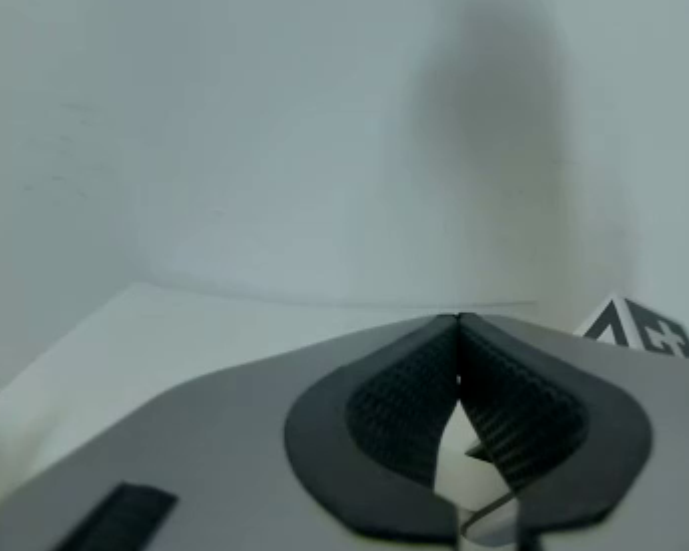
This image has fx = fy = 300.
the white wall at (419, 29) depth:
37 cm
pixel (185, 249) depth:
55 cm
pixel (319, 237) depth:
52 cm
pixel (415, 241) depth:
52 cm
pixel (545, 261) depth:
51 cm
